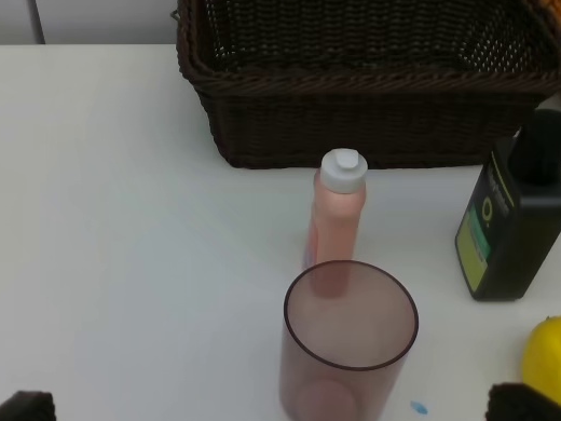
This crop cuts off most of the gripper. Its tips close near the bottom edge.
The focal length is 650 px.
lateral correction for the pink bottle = Right
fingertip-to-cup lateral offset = Right: 2 inches
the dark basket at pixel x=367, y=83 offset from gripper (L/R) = Right: 3 inches
